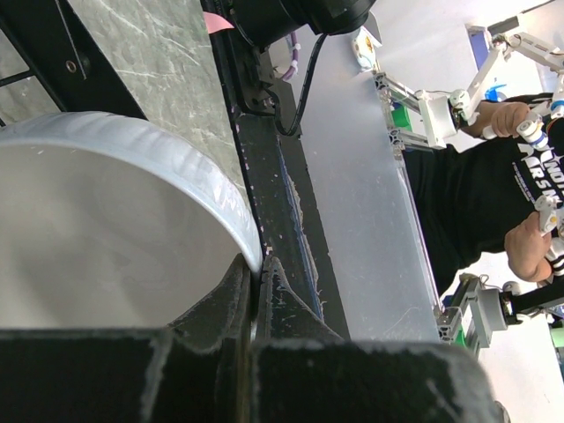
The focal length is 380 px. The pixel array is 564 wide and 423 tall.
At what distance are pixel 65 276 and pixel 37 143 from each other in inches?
3.19

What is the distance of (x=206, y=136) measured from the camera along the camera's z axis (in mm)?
329

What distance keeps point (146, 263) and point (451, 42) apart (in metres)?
2.442

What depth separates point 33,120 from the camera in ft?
0.353

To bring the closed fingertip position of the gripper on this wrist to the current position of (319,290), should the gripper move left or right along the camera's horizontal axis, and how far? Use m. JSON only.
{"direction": "right", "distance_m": 0.049}

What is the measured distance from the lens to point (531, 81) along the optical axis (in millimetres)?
2084

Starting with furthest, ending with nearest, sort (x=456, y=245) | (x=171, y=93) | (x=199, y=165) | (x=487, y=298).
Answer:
(x=456, y=245) > (x=487, y=298) > (x=171, y=93) > (x=199, y=165)

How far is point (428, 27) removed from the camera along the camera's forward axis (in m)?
2.078

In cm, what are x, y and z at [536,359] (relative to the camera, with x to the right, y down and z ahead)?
(146.2, 84.9, 217.6)

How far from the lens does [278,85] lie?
17.48 inches

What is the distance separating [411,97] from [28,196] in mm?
974

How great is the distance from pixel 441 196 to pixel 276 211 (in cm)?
90.1

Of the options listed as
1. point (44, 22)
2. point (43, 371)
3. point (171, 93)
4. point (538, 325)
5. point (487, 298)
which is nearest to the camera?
point (43, 371)

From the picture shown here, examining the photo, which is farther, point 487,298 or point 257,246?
point 487,298

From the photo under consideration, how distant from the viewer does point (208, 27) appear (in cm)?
36.6

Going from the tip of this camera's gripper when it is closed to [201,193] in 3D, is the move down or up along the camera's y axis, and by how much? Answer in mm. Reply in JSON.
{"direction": "up", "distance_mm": 24}

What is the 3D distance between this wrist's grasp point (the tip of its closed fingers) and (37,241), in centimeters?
9.0

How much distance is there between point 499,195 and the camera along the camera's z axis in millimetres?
1034

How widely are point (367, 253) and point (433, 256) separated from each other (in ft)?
2.154

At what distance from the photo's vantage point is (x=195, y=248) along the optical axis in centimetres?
15.6

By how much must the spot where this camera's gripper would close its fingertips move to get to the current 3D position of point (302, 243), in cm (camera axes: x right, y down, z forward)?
(3.0, 1.6, 26.3)

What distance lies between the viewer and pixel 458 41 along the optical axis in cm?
214.5

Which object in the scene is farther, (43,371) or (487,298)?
(487,298)

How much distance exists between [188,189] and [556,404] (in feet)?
9.498

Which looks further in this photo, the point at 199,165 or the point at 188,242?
the point at 188,242

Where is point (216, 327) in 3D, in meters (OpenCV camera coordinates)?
(-0.013, 0.023, 0.075)

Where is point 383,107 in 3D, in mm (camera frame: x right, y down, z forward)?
(213, -218, 798)
